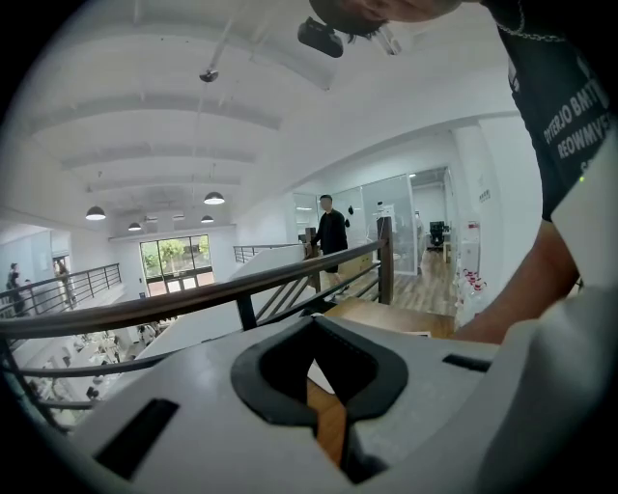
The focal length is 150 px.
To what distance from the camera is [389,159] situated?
2631 mm

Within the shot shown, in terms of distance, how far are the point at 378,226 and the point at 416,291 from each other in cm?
163.6

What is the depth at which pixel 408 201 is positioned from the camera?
2984 mm

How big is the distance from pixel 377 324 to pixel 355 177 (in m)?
3.822

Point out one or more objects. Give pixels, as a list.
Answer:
- person (332,232)

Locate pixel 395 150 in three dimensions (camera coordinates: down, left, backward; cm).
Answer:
(-183.0, -162.8, -227.1)

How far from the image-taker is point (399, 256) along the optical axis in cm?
332.6

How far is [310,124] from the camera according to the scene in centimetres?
220.8

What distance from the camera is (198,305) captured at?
1.354 feet

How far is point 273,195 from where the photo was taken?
3319mm

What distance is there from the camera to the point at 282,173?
2945 mm

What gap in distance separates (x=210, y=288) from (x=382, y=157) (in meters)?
3.457

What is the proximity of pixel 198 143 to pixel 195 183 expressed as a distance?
5.488 ft

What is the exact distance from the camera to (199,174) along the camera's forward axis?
3662 millimetres

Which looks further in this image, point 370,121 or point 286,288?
point 286,288

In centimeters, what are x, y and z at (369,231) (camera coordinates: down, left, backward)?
(-40.8, -159.0, -376.6)

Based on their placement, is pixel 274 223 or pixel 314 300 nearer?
pixel 314 300
